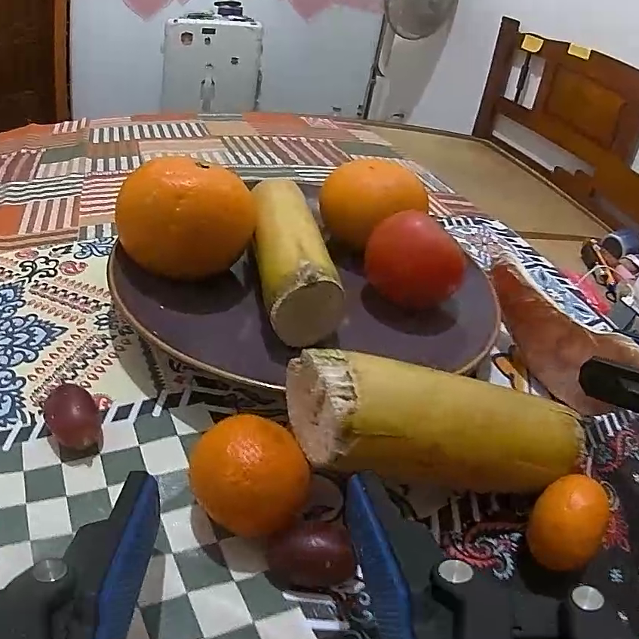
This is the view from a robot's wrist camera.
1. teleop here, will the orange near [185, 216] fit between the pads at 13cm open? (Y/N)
Y
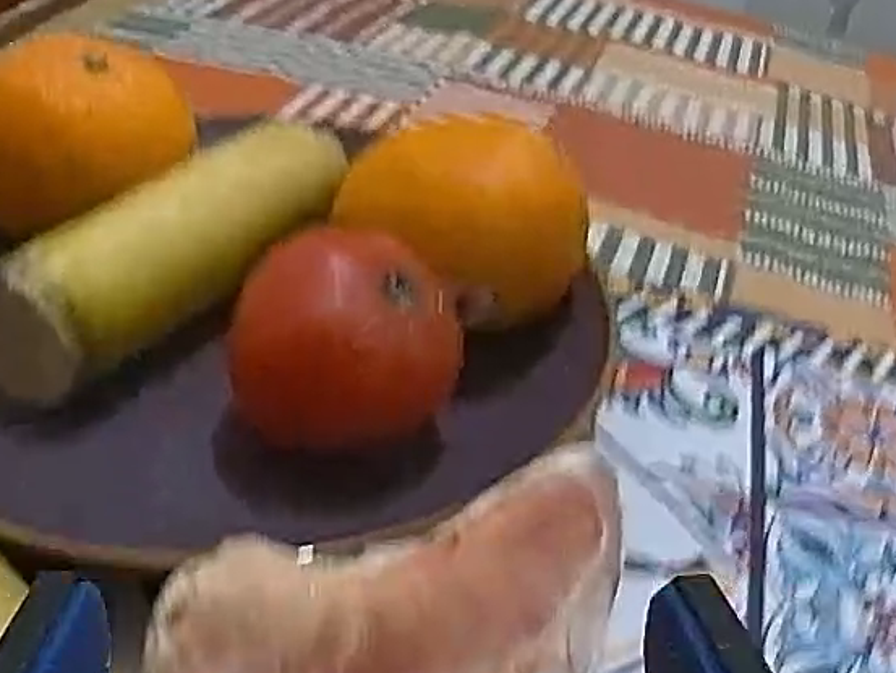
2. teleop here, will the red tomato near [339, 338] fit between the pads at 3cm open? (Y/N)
N
